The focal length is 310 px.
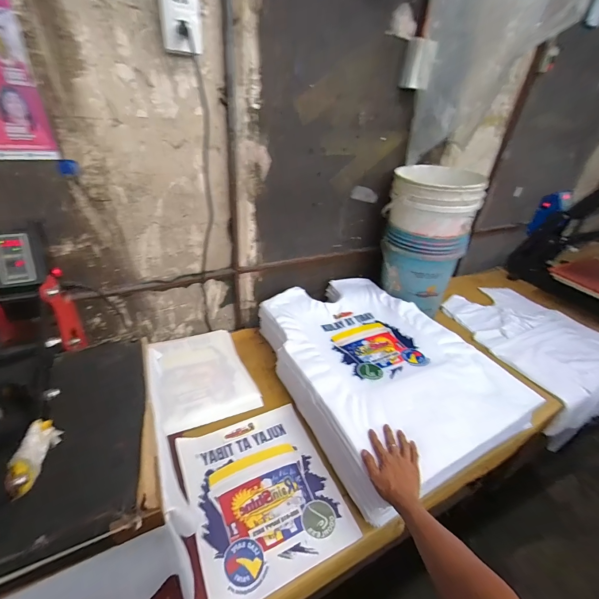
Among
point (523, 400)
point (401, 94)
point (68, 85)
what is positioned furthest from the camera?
point (401, 94)

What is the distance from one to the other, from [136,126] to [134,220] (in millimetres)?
234

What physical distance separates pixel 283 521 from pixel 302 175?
1.008 meters

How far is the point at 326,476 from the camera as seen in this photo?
74.3cm

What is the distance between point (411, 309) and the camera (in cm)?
114.3

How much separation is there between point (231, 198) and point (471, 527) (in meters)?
1.788

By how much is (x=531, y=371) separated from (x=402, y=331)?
553 millimetres

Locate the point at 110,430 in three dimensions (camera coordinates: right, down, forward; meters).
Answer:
(-0.317, 0.219, 0.523)

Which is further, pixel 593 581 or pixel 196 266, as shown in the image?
pixel 593 581

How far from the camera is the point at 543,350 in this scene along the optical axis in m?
1.115

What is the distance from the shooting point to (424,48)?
1003mm

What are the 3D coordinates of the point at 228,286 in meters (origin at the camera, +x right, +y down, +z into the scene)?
(-0.249, -0.048, 1.099)

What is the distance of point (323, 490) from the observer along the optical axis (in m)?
0.721

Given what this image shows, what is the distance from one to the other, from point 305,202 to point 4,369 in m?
0.951

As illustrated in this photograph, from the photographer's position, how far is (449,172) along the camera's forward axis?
1160mm

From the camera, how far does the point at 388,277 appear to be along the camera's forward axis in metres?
1.219

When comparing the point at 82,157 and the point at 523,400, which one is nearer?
the point at 82,157

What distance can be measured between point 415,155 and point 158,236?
3.137 ft

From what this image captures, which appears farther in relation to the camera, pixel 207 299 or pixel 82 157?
pixel 207 299

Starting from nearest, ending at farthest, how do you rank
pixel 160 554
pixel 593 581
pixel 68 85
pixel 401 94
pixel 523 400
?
pixel 160 554, pixel 68 85, pixel 523 400, pixel 401 94, pixel 593 581

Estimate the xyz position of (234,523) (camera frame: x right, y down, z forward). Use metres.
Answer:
(-0.136, 0.468, 0.653)

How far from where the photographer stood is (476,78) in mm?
1135

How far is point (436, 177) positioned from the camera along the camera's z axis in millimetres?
1192
